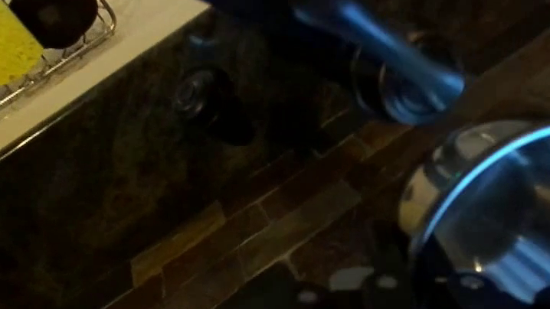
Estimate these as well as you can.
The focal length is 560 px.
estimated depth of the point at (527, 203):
7.1 in
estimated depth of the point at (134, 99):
18.9 in
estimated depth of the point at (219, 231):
18.7 in
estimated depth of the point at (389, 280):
5.0 in
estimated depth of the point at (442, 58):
10.2 in
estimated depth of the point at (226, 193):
20.6 in
